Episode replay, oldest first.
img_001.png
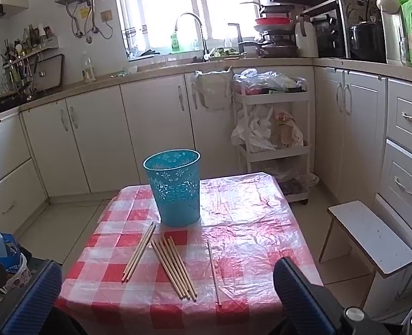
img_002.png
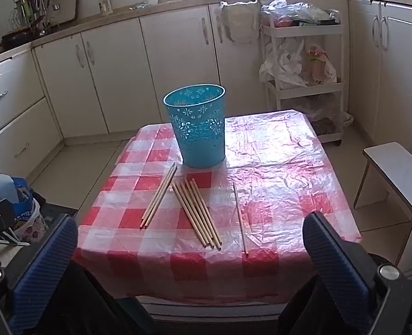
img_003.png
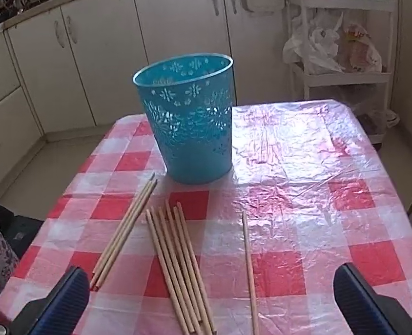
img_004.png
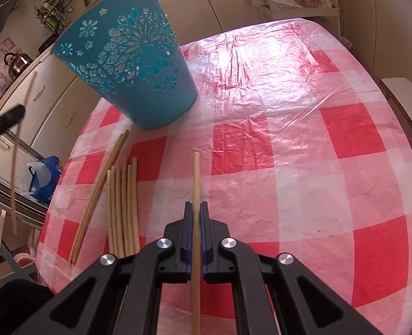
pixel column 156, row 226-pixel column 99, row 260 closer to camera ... pixel column 99, row 260
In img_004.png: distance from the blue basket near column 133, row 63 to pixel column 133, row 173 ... 0.12 metres
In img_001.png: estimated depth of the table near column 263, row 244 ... 0.53 metres
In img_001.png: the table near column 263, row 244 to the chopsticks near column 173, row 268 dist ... 0.20 metres
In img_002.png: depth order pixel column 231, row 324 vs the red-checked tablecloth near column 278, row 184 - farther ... pixel column 231, row 324
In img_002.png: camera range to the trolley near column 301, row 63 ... 1.19 metres
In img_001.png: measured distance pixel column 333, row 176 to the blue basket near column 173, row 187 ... 1.07 metres
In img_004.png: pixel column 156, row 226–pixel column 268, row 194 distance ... 0.10 metres
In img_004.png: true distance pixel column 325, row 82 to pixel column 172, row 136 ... 0.19 metres
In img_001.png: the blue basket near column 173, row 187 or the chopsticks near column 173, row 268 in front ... the chopsticks
